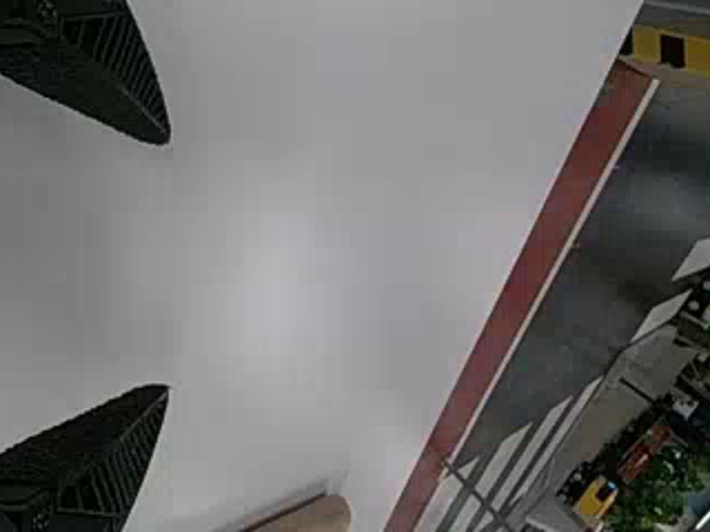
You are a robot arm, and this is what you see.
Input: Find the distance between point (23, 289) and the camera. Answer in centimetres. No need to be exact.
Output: 20 cm
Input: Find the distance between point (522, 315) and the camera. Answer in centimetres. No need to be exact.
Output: 295 cm
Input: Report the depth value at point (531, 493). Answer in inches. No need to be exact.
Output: 261 in
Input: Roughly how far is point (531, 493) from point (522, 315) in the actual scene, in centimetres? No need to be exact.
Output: 486 cm
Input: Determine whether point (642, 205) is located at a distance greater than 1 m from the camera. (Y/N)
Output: Y
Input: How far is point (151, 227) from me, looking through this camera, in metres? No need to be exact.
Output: 0.23 m
